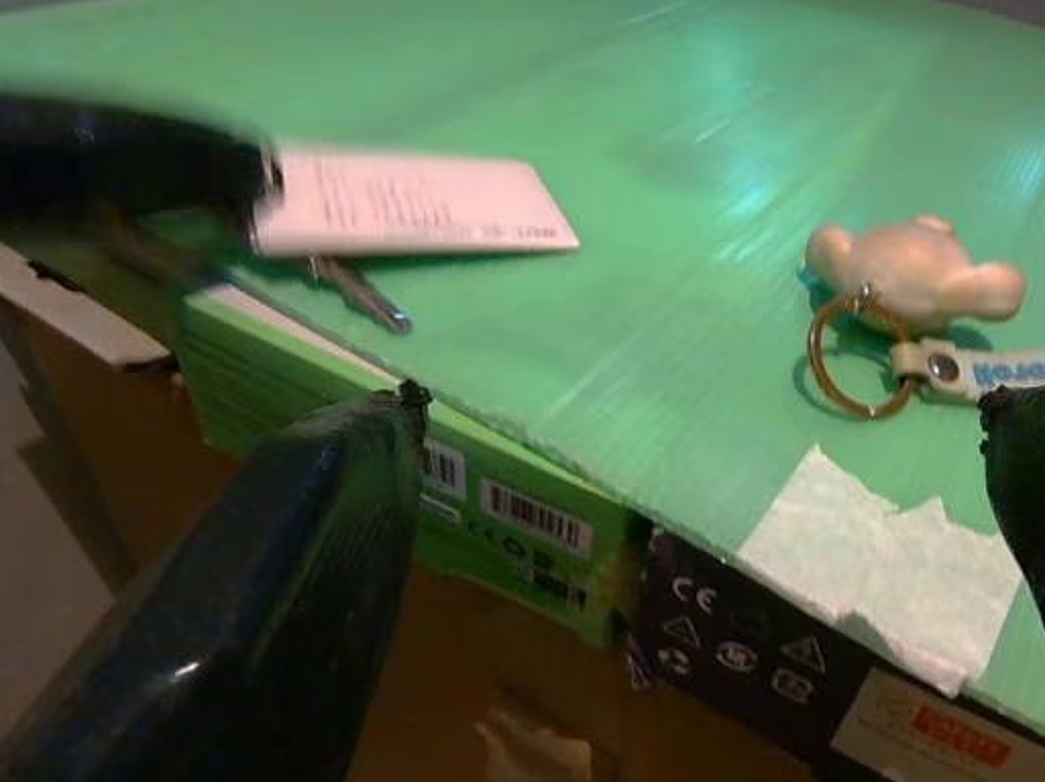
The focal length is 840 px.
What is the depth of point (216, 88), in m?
0.300
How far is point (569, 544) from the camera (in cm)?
18.4
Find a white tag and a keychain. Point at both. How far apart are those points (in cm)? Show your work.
White tag: at (347, 202), depth ≈ 23.3 cm
Keychain: at (907, 277), depth ≈ 20.2 cm
Difference in the image plane ≈ 14.8 cm
Depth difference = 23.3 - 20.2 = 3.1 cm
Distance = √(difference in the image plane² + depth difference²) = √(14.8² + 3.1²) = 15.1 cm
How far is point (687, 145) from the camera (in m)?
0.310
